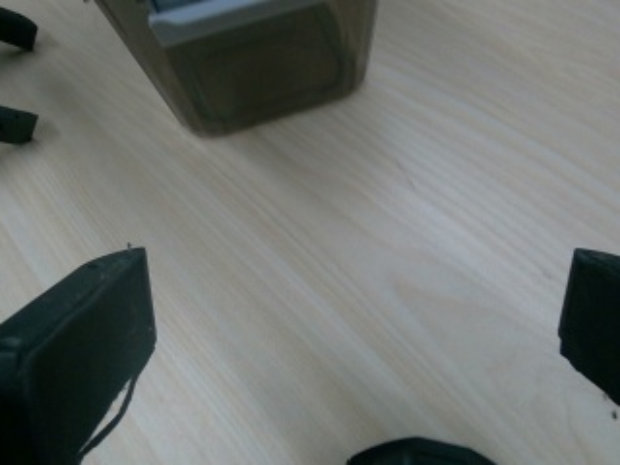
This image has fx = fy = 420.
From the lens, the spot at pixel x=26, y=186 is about 264mm away.
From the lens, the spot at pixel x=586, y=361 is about 82mm away.
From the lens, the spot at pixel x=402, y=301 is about 209mm away.
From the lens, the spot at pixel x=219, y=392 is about 198mm away.
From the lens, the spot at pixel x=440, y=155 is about 246mm away.
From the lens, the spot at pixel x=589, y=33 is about 279mm away.
